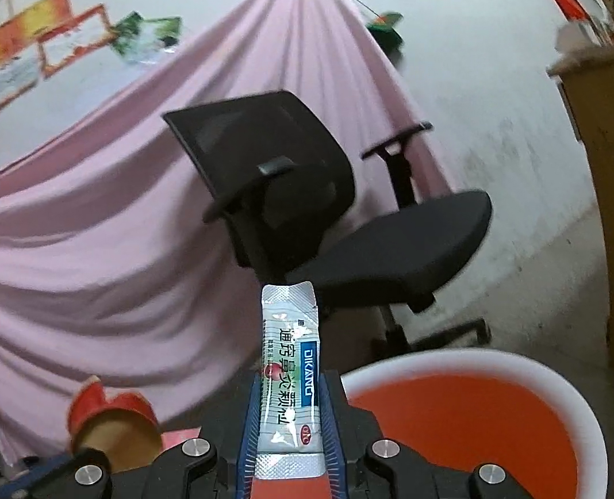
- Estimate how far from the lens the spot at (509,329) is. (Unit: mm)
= 1017
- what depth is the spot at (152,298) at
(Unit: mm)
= 931
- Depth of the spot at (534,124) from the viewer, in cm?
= 140.2
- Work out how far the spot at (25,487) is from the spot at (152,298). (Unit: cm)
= 90.3
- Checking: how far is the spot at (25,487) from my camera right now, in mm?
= 87
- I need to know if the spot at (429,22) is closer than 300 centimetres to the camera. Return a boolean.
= True
